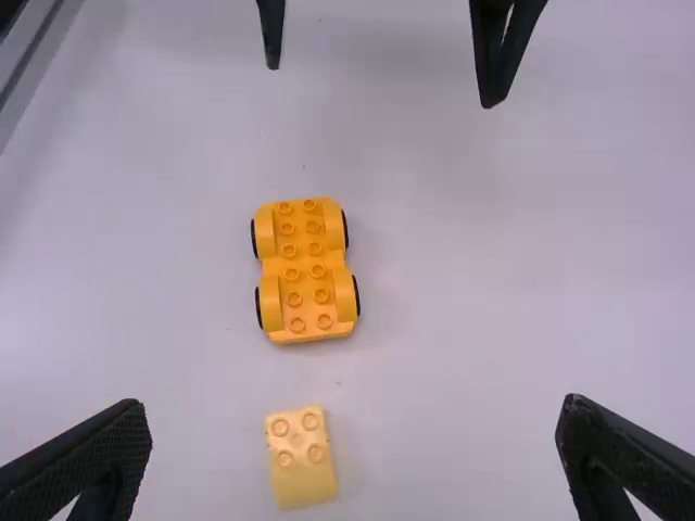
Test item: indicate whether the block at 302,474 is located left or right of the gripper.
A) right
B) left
B
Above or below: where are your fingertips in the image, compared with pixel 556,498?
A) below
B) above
B
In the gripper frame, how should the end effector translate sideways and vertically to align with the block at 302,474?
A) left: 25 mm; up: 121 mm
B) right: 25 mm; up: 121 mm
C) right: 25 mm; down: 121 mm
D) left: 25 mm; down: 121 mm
D
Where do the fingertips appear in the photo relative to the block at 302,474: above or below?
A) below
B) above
B
